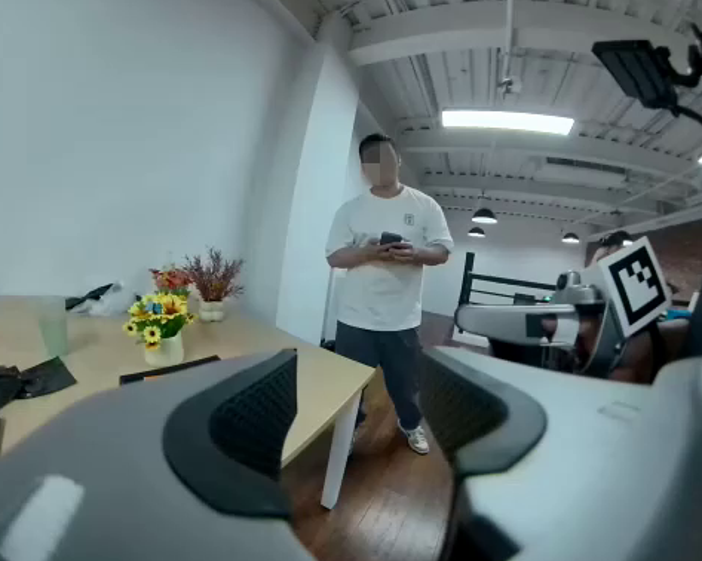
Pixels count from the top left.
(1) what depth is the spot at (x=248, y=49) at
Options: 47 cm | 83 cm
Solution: 83 cm
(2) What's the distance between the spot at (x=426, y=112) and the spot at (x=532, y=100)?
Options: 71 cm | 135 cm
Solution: 135 cm
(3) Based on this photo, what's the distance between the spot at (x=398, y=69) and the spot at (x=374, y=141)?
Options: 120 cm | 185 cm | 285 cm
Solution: 185 cm
